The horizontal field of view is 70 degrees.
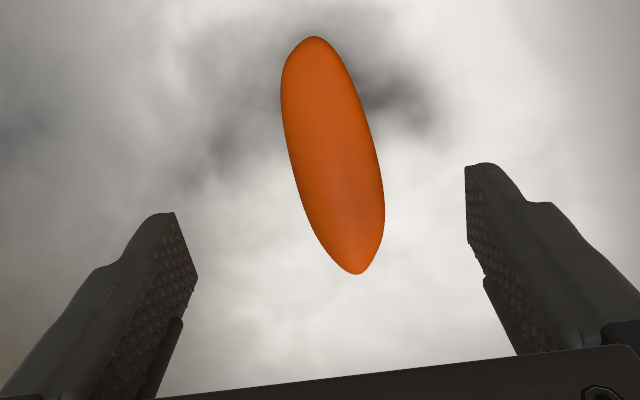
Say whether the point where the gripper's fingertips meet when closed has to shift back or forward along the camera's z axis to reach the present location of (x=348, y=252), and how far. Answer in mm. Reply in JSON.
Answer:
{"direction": "forward", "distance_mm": 28}

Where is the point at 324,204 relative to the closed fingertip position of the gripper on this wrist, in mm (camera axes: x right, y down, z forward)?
(1, -7, 17)

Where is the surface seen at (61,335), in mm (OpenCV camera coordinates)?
(-57, 30, 101)

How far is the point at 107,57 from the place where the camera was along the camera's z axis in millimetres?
167

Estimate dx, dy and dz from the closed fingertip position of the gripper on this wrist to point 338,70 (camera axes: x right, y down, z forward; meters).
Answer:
(0.005, -0.052, -0.002)

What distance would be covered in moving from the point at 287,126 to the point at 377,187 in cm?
4.1

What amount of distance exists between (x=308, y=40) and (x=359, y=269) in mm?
93

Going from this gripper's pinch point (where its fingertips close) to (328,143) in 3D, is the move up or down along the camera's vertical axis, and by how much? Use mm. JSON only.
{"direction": "up", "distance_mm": 28}

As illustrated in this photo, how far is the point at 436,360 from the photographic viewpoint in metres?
0.235

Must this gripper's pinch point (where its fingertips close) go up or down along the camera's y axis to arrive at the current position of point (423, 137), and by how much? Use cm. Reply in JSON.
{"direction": "up", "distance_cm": 3.3}

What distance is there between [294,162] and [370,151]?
0.094ft

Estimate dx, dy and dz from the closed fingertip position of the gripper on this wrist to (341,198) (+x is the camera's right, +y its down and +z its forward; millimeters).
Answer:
(7, -9, 14)

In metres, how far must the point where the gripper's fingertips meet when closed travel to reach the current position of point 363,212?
0.026

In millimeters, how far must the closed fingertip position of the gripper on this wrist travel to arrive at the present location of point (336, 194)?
18

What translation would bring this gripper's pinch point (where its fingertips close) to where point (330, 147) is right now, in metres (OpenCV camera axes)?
(0.003, -0.027, 0.006)

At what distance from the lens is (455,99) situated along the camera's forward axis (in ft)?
0.566

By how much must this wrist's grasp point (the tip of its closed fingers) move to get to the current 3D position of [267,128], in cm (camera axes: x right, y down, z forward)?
(-2.1, -3.7, 2.5)

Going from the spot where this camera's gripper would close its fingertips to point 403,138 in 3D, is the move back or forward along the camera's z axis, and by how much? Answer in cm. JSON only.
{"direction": "forward", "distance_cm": 2.6}

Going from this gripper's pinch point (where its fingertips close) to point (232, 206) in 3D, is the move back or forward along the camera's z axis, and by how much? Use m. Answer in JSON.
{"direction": "forward", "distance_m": 0.041}

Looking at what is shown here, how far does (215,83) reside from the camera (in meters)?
0.171
